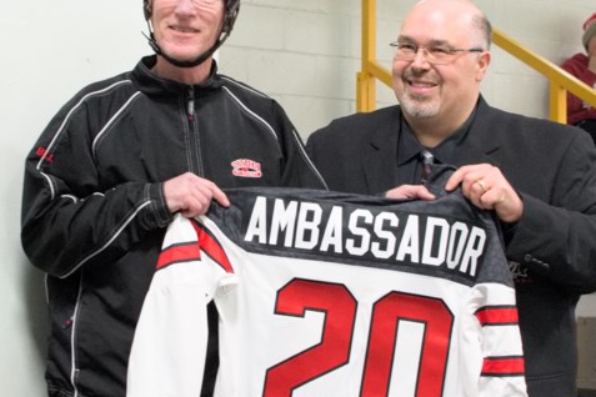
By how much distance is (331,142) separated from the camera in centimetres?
260

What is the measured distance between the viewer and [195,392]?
219 centimetres

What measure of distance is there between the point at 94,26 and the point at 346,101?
139 inches

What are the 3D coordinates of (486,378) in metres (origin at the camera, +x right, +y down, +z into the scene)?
(0.35, 0.34, 2.26)

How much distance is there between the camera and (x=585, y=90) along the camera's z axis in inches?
188

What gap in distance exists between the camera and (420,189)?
233cm

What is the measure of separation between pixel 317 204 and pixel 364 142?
1.00ft

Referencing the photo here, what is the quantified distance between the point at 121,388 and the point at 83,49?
0.84m

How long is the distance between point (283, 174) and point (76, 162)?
18.2 inches

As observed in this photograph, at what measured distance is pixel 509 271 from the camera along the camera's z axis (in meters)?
2.31

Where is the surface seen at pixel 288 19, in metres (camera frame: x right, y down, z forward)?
(-0.05, -0.91, 5.98)

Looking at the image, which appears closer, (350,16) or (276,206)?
(276,206)

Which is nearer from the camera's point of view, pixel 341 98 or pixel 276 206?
pixel 276 206

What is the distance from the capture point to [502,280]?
2286mm

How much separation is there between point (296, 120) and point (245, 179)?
3519mm

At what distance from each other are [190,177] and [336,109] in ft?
12.9

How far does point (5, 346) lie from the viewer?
255cm

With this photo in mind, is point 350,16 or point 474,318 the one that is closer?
point 474,318

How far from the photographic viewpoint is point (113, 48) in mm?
2747

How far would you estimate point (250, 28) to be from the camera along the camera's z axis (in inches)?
230

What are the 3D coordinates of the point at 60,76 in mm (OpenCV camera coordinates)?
(-545, -280, 2664)
